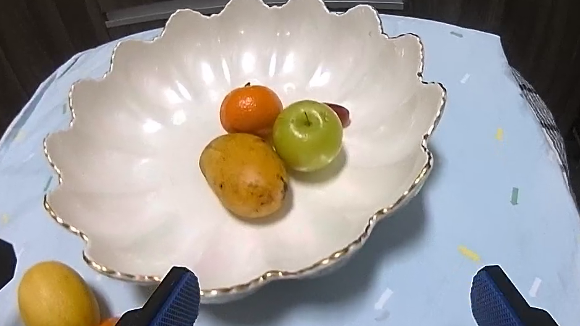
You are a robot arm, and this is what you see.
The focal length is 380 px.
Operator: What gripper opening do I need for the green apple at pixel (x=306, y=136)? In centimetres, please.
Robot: About 4.6 centimetres.
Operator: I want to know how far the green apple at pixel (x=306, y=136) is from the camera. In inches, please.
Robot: About 9.5 inches.
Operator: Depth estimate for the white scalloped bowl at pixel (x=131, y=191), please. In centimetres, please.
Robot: About 25.8 centimetres.
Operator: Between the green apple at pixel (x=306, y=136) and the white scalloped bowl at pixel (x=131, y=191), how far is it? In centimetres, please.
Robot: About 14.1 centimetres.
